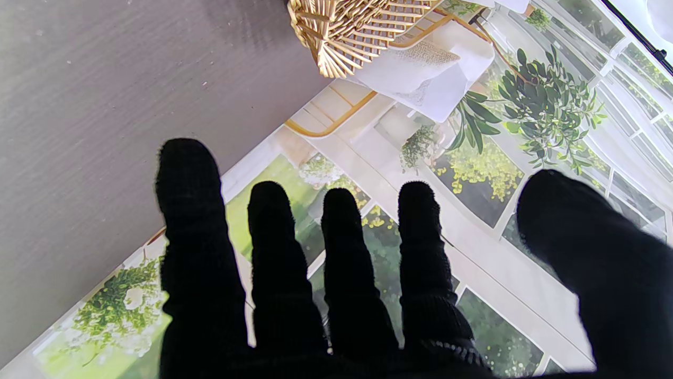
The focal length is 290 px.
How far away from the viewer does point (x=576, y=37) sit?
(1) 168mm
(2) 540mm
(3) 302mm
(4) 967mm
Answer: 4
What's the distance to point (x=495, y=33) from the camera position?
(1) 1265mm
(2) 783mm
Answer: 2
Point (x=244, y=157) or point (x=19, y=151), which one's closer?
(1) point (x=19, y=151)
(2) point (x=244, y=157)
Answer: 1
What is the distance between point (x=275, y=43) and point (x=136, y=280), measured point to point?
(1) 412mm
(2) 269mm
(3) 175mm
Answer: 1
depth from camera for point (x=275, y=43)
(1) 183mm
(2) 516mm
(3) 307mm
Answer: 3
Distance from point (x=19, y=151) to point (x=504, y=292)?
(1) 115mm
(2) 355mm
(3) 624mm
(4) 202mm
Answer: 3
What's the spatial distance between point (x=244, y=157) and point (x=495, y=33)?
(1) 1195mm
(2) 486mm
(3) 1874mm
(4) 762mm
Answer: 4
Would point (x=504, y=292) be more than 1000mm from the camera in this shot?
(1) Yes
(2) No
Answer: 2
